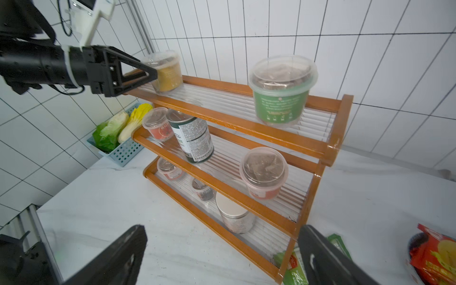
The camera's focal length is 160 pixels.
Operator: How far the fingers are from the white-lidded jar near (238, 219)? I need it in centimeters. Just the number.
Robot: 26
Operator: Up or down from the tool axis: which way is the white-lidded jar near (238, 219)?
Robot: down
